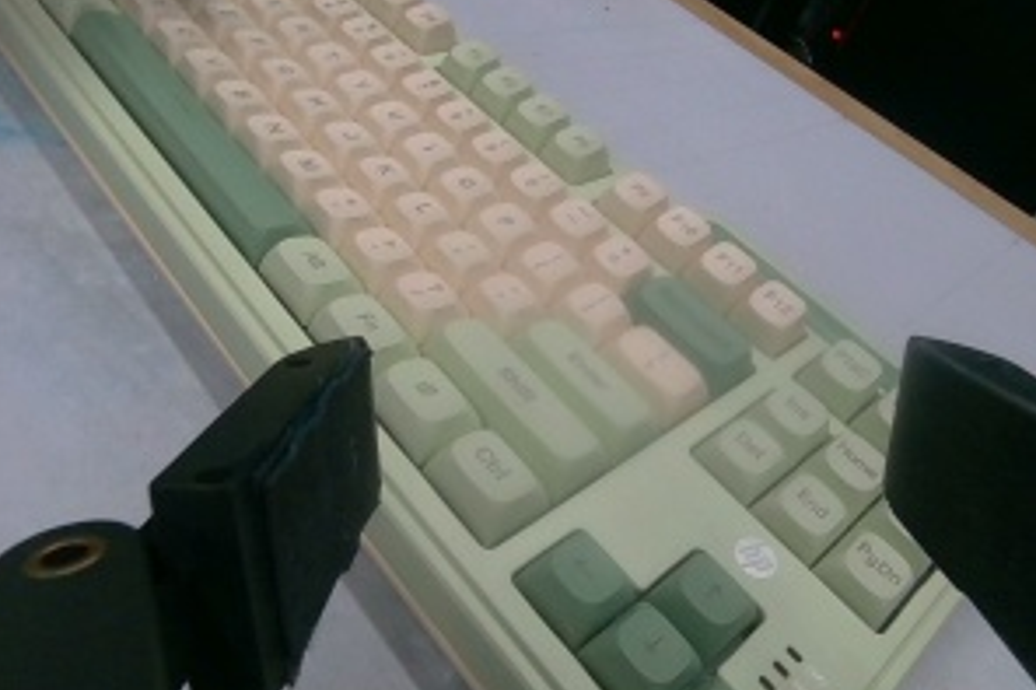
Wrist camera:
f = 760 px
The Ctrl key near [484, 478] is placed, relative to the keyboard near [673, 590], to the left in this shot.
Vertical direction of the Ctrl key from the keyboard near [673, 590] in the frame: up
